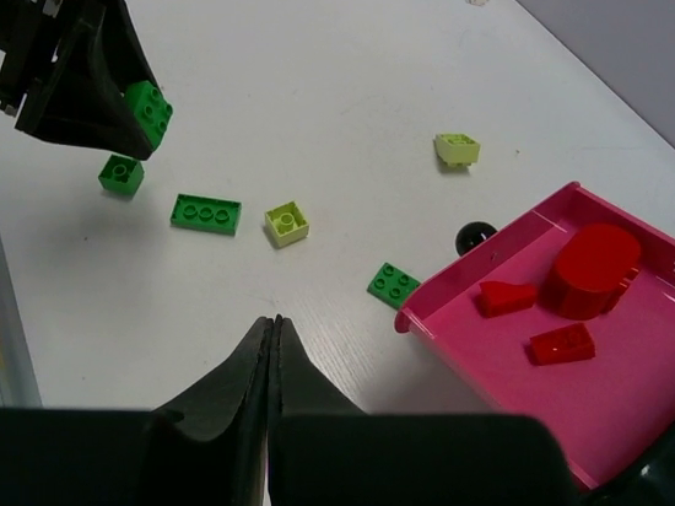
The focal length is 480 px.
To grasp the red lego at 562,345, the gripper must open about two centimetres.
